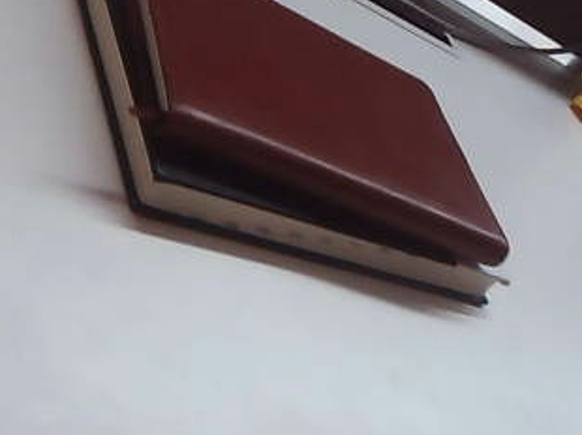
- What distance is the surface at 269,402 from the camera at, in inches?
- 13in.
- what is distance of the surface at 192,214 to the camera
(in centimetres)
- 37cm.
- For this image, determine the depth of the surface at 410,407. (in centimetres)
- 39cm.
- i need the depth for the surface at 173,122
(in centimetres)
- 35cm.
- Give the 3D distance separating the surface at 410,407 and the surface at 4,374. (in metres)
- 0.20m.
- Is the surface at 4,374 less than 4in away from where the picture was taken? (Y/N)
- N.
